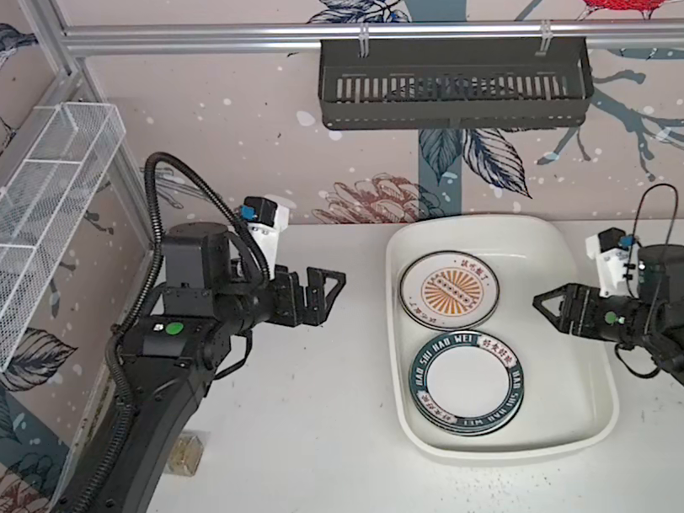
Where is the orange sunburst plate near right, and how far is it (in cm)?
(440, 289), 111.7 cm
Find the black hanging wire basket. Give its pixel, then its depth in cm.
(412, 94), 107.3 cm
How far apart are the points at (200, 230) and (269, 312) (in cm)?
13.0
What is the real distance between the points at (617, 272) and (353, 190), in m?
0.594
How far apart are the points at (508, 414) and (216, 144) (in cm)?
70.8
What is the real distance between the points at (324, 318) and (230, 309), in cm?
11.9
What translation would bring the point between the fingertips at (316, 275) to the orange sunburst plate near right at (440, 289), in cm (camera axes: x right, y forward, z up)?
17.7, 31.5, -2.3
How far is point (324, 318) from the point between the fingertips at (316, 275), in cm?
9.4
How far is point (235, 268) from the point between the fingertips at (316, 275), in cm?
11.0
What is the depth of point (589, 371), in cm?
97.7
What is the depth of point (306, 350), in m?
1.059
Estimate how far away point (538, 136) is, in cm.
113.0
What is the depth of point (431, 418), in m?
0.932
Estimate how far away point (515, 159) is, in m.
1.169
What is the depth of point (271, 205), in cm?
70.4
